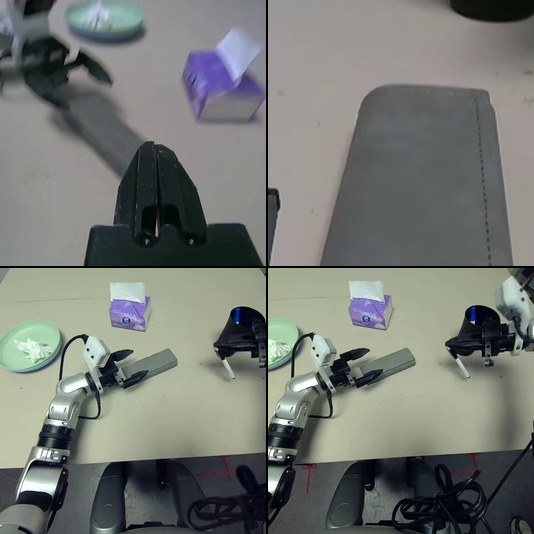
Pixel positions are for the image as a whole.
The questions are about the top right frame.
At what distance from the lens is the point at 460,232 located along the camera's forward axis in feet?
0.534

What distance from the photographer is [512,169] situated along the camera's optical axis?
0.231m

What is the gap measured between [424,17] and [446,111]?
16.1 cm

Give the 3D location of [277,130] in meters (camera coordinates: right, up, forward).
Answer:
(-0.058, 0.001, 0.251)

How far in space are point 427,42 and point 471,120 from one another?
13.0 cm

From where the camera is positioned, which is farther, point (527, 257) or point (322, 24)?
point (322, 24)

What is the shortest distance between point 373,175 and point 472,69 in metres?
0.137

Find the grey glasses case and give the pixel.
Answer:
(414, 257)

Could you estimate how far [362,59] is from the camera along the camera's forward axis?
311mm

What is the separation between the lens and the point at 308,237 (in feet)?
0.636

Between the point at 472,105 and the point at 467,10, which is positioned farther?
the point at 467,10

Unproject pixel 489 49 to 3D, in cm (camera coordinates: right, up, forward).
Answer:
(5.2, 5.0, 32.4)

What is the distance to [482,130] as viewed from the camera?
0.682 feet

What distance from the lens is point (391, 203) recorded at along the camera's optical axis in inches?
6.78

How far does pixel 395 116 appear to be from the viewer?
21.2 cm

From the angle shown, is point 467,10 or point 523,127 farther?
point 467,10

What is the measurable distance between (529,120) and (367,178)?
10.9 centimetres

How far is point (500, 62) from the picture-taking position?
31.0 cm
